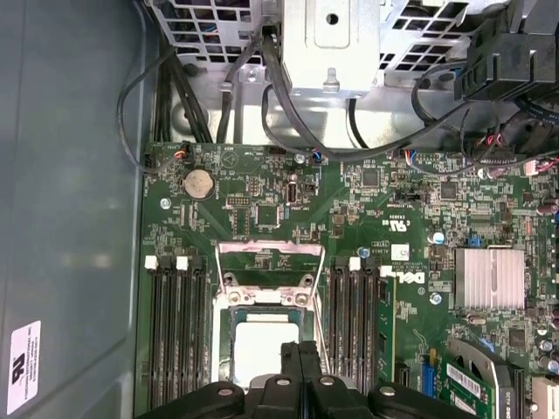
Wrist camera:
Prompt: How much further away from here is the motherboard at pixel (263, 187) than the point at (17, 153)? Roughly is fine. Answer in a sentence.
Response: Along the optical axis, the motherboard at pixel (263, 187) is offset behind the point at (17, 153) by 13 cm.

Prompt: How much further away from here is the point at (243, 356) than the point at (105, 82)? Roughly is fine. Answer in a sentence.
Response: Along the optical axis, the point at (243, 356) is offset behind the point at (105, 82) by 5 cm.

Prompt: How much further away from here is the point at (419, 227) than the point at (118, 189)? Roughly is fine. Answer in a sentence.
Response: Along the optical axis, the point at (419, 227) is offset behind the point at (118, 189) by 4 cm.

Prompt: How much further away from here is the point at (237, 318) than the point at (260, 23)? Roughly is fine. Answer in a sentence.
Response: Along the optical axis, the point at (237, 318) is offset behind the point at (260, 23) by 3 cm.

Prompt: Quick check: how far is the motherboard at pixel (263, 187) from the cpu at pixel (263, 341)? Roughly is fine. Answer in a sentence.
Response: The segment joining the motherboard at pixel (263, 187) and the cpu at pixel (263, 341) has a length of 11 cm.

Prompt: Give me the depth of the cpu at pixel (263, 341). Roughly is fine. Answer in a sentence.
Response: In camera coordinates, the cpu at pixel (263, 341) has a depth of 23 cm.

